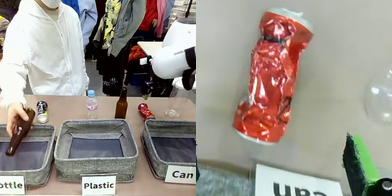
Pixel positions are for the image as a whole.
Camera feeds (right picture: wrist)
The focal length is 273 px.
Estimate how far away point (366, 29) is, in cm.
29.6
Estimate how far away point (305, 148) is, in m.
0.309
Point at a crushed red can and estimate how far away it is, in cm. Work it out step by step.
Position in the image: (272, 77)
Endpoints: (250, 69), (295, 82)
Size in pixels = sqrt((295 - 250)^2 + (82 - 69)^2) = 47 px
Physical size ≈ 4.4 cm
Depth = focal length * physical size / size in pixels = 273 * 4.4 / 47 = 25.6 cm
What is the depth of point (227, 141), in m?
0.299
